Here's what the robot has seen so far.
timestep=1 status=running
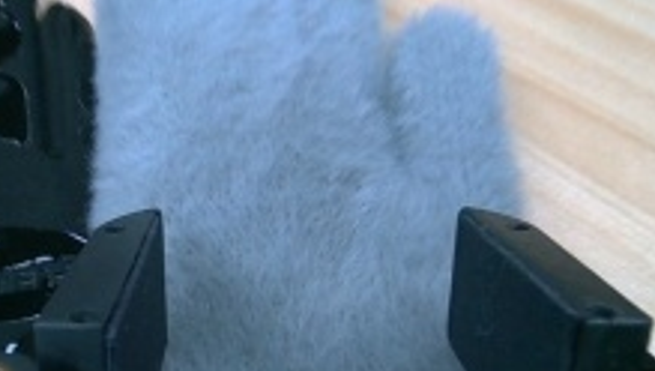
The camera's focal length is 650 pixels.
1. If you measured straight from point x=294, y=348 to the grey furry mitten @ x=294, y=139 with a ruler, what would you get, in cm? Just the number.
5.5
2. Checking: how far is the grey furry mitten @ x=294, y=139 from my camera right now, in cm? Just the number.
14.8
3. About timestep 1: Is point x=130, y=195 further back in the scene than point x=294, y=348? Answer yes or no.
Yes.
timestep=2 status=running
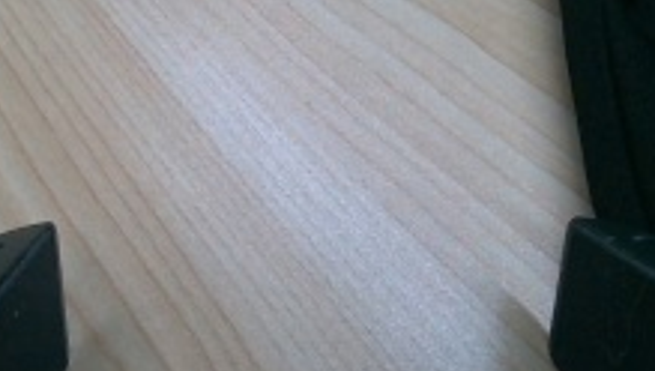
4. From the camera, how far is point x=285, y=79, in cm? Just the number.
13.0
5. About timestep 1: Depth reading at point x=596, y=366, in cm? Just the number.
7.2
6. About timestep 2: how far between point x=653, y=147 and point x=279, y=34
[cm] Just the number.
7.2
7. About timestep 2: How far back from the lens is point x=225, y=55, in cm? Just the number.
13.1
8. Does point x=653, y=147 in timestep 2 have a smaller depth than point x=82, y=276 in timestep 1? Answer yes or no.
No.
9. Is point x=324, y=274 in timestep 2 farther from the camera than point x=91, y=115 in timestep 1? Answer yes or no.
No.
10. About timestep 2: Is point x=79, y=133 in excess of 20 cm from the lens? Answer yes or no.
No.
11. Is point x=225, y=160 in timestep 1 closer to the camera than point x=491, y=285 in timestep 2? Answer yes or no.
No.
